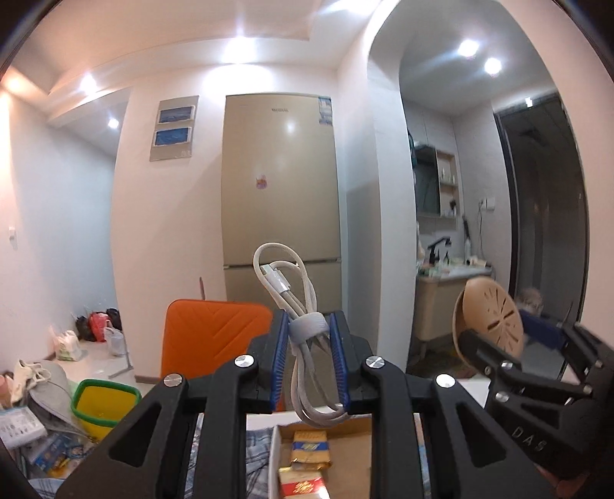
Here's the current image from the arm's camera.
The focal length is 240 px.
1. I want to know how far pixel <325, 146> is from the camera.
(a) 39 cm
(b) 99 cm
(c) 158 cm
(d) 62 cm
(b)
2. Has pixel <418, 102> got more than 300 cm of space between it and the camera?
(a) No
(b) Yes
(a)
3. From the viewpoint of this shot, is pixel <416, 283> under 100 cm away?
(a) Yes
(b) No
(b)
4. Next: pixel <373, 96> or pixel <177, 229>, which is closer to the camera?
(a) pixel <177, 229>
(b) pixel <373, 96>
(b)
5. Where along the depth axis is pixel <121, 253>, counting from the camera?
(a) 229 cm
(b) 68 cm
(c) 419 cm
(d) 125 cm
(d)
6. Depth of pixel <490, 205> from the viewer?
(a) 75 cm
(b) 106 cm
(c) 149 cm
(c)
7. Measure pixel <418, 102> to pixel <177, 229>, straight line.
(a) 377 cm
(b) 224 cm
(b)
